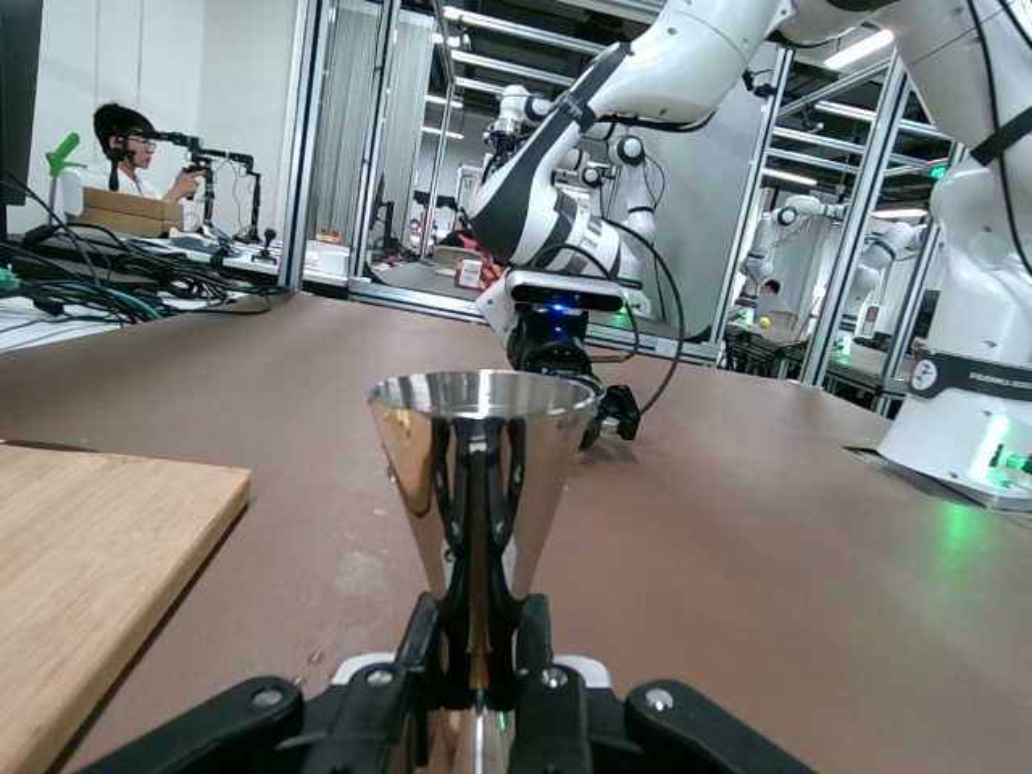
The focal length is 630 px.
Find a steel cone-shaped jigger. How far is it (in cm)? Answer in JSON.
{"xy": [481, 444], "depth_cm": 10.9}
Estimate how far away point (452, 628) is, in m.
0.13
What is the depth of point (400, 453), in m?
0.12
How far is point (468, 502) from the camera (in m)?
0.11
